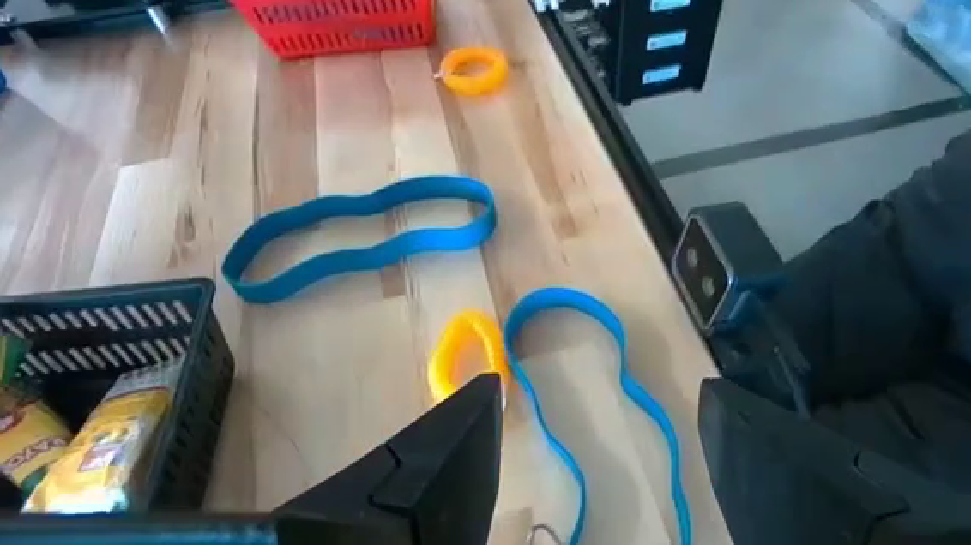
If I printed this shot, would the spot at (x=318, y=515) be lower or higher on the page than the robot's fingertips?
Lower
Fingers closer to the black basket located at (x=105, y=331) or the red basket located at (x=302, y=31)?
The black basket
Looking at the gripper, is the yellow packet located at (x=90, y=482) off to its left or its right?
Left
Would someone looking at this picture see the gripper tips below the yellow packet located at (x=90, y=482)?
No
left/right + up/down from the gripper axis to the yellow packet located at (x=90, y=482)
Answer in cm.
16.7 cm to the left; 6.3 cm down
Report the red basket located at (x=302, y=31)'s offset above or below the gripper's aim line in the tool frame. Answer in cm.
11.3 cm up
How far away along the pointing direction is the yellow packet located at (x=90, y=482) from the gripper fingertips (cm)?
5.9 cm
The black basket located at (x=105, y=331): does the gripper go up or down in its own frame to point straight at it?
Down
